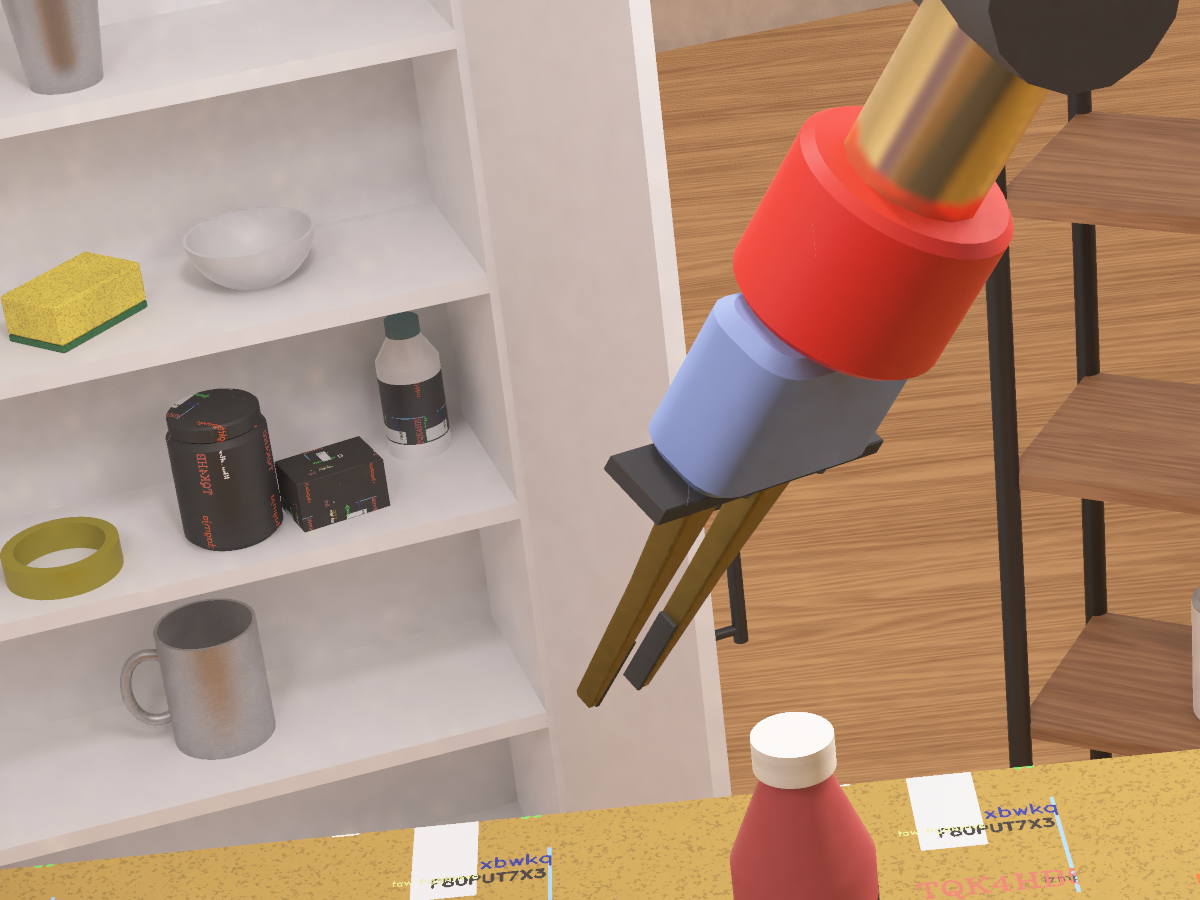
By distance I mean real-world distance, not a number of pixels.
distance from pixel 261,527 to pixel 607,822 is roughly 1.09 meters
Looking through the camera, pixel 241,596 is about 2.51 meters away.
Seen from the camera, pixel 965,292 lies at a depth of 0.76 meters.
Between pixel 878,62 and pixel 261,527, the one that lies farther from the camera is pixel 878,62.
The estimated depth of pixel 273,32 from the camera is 2.20 meters.
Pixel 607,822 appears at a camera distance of 1.27 meters.
